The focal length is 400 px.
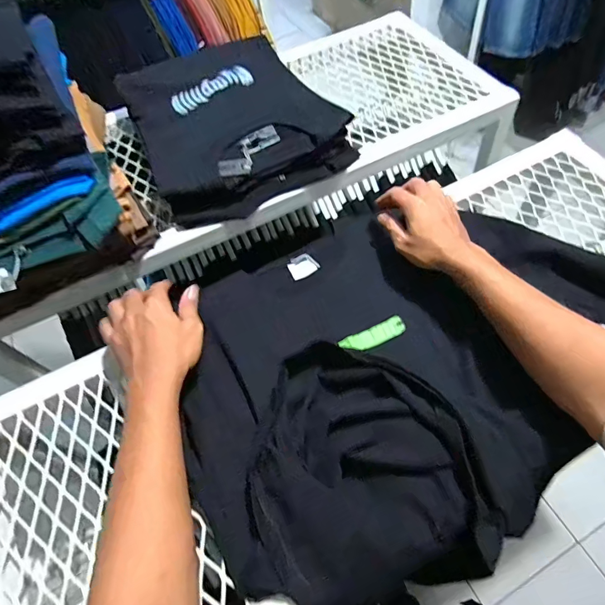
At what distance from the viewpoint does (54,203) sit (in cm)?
53.7

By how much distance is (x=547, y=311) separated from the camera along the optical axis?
370 mm

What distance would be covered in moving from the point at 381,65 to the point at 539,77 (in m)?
1.500

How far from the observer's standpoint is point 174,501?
33.9 cm

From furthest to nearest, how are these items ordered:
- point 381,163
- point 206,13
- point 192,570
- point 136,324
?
point 206,13 → point 381,163 → point 136,324 → point 192,570

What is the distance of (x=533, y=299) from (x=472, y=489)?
0.672ft

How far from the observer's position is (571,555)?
113.0 centimetres

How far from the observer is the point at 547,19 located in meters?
1.641

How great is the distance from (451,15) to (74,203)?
2051mm

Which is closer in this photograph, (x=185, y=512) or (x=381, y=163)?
(x=185, y=512)

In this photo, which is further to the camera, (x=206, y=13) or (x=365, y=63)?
(x=206, y=13)

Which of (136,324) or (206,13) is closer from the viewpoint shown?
(136,324)

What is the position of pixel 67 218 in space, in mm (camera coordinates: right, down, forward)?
(-278, -94, 538)

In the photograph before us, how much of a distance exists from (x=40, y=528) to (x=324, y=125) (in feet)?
2.116

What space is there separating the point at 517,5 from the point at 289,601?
211.8cm

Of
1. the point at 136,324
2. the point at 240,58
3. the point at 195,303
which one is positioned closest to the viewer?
the point at 136,324

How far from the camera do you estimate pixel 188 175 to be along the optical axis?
631 mm

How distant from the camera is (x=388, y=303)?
1.724ft

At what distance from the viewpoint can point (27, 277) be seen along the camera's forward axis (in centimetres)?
56.6

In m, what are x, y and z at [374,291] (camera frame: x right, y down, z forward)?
(0.101, -0.011, 0.537)

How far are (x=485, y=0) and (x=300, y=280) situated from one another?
1.800m

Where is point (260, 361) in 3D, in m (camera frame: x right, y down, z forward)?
(-0.049, 0.078, 0.496)

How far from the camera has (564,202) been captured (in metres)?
0.588
